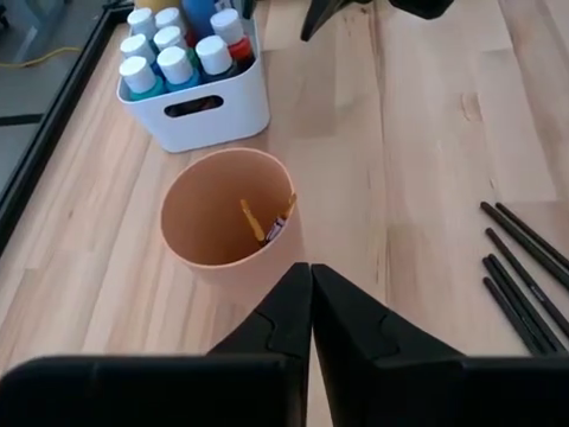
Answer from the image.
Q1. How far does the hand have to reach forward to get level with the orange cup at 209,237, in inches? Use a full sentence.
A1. To be level with the orange cup at 209,237, the gripper must still advance 5.2 in.

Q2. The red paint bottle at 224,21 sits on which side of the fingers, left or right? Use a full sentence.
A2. The red paint bottle at 224,21 is positioned to the gripper's left.

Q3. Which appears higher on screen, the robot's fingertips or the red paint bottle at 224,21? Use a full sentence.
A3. In the shot, the red paint bottle at 224,21 appears higher than the robot's fingertips.

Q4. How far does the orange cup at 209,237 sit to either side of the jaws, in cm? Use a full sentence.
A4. For the fingers to line up with the orange cup at 209,237, the hand should shift 5.4 cm left.

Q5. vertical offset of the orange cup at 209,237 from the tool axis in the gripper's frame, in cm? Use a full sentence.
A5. The TCP, moving up or down in the gripper's own frame to center on the orange cup at 209,237, needs to go 4.2 cm down.

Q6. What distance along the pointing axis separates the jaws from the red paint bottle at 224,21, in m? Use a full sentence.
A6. To be level with the red paint bottle at 224,21, the gripper must still advance 0.290 m.

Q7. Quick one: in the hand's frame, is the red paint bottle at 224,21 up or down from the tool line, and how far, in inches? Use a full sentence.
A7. In gripper coordinates, the vertical correction needed to align with the red paint bottle at 224,21 is 4.1 in up.

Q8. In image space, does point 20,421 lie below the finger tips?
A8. Yes.

